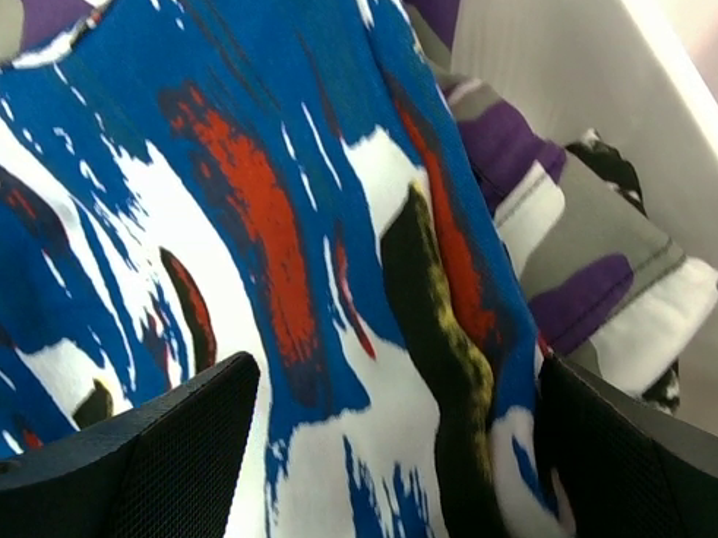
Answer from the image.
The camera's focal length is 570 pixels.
Is the camera more than 51 cm away from the surface at (91, 108)?
no
At what distance from the camera does the surface at (505, 35) appear? No need to be exact.
29 cm
camera to the surface at (125, 201) distance pls
No need to be exact.
22 cm
Find the real distance, not the image one, between the surface at (505, 35) and the surface at (446, 413). No need to be exact.
22 cm
The surface at (142, 123) and the surface at (484, 5): which one is nearer to the camera?
the surface at (142, 123)
What is the distance between the camera and the surface at (120, 29)? No need to be exact.
21 cm
Taking 20 cm as the threshold, is the surface at (446, 413) beyond it from the camera?
no
